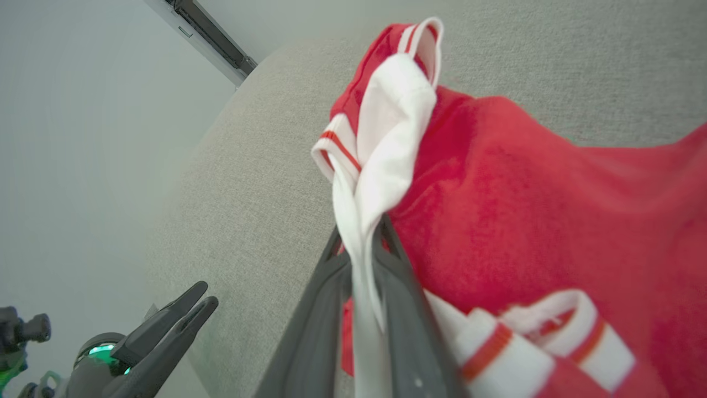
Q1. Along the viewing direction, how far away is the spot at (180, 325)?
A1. 19.1 centimetres.

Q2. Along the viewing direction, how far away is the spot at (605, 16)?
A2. 18.7 centimetres.

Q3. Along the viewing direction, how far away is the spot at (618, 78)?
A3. 15.7 centimetres.

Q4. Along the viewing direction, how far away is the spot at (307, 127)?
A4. 30.1 centimetres.

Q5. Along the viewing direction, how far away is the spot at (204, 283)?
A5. 24.4 centimetres.

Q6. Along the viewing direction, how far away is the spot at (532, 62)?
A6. 19.5 centimetres.

